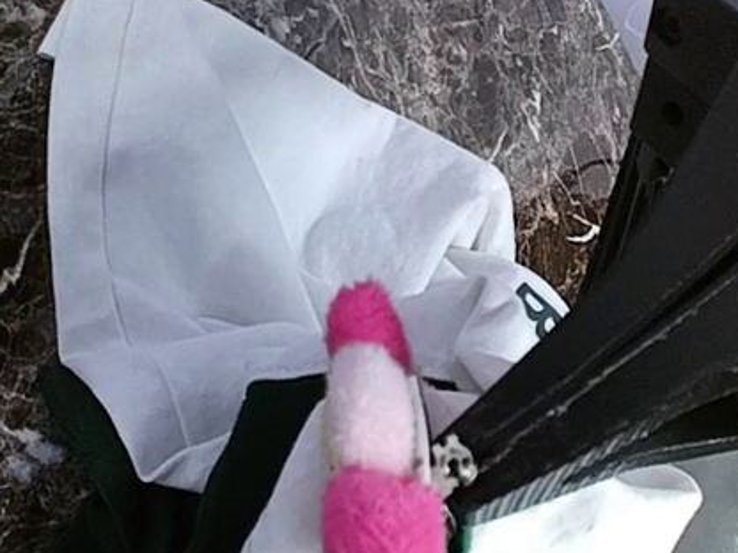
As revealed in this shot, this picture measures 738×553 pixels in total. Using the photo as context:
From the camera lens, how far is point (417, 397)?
69 millimetres

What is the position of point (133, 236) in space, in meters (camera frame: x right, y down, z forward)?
(-0.076, -0.013, 0.186)

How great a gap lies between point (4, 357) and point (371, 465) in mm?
143

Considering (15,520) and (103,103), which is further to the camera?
(103,103)

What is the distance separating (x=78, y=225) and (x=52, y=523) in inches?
3.60

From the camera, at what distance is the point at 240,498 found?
0.446 feet

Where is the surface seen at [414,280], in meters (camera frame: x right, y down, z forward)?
(0.017, 0.002, 0.232)

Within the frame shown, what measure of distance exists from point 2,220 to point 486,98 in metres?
0.282

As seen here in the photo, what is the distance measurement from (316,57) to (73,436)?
0.190 metres

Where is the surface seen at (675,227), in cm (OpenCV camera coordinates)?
(4.0, -0.6, 7.2)

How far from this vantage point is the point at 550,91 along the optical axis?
422 mm

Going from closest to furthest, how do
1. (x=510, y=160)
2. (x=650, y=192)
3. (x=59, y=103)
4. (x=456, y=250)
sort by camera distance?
1. (x=650, y=192)
2. (x=59, y=103)
3. (x=456, y=250)
4. (x=510, y=160)

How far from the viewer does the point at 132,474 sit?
0.145m

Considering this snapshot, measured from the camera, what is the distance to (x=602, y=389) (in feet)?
0.229

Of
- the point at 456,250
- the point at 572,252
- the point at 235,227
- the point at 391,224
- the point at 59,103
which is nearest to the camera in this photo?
the point at 59,103

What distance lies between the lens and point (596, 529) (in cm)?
11.6

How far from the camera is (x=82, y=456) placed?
0.146 m

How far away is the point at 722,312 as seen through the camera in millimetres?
66

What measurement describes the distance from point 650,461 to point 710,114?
0.056m

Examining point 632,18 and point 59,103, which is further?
point 632,18

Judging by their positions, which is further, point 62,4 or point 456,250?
point 456,250

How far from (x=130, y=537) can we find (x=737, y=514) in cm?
74.7

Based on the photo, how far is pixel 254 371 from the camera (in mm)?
172
